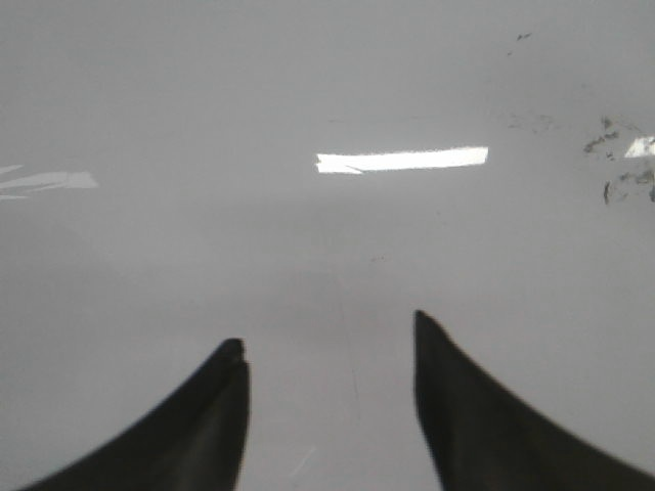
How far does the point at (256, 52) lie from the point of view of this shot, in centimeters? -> 35.3 cm
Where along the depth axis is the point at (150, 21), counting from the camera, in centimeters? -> 35.6 cm
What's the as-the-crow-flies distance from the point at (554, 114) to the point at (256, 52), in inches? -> 8.2 in
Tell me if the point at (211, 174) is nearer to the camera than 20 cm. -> no
